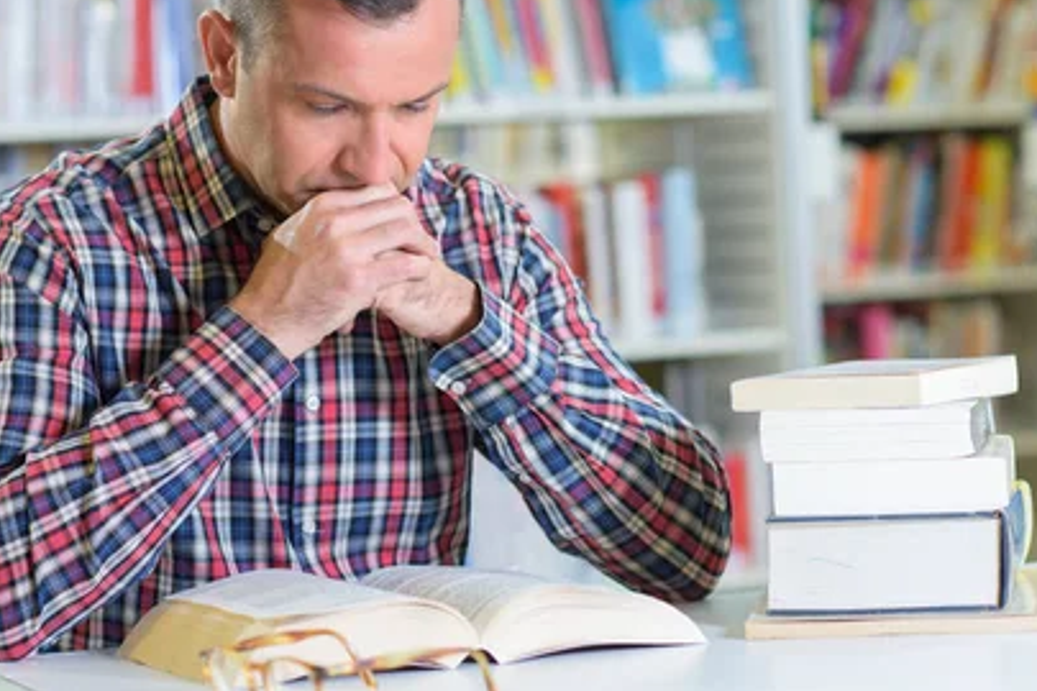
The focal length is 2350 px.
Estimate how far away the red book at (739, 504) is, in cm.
374.2
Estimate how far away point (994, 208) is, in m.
5.176
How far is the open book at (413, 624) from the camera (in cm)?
157.0
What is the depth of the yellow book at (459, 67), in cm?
363.1
